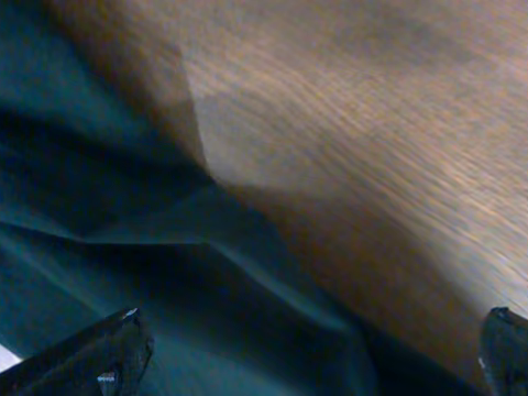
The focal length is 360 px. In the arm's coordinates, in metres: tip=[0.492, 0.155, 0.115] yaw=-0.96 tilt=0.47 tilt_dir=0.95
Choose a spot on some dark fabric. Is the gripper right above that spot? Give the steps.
Dark fabric: at (107, 230)
Spot straight below the gripper: (347, 257)
Gap right in the image ≈ -0.137 m
Gap up in the image ≈ 0.015 m
Image right, in the arm's axes = (cos(yaw), sin(yaw)) = (cos(-0.96), sin(-0.96)) = (0.574, -0.819)
Image up, in the arm's axes = (-sin(yaw), cos(yaw)) = (0.819, 0.574)
Move = gap right × image right + gap up × image up = -0.137 × (0.574, -0.819) + 0.015 × (0.819, 0.574) = (-0.066, 0.121) m
Target = tip + move = (0.492, 0.155) + (-0.066, 0.121) = (0.426, 0.276) m
Distance to move = √((-0.066)² + 0.121²) = 0.138 m
Lined up (within 0.02 m)? 0.138 ≥ 0.02, so no
